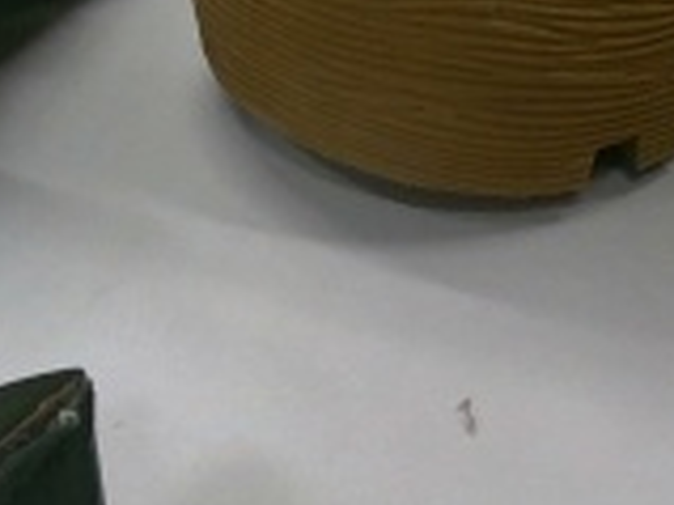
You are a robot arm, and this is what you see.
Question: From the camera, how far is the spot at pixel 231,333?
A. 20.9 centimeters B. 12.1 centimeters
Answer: B. 12.1 centimeters

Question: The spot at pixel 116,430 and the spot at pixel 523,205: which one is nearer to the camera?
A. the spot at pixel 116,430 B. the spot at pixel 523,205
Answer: A. the spot at pixel 116,430

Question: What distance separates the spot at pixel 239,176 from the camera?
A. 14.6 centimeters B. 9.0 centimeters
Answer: A. 14.6 centimeters

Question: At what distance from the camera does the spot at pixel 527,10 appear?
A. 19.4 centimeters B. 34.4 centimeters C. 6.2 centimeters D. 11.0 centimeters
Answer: D. 11.0 centimeters

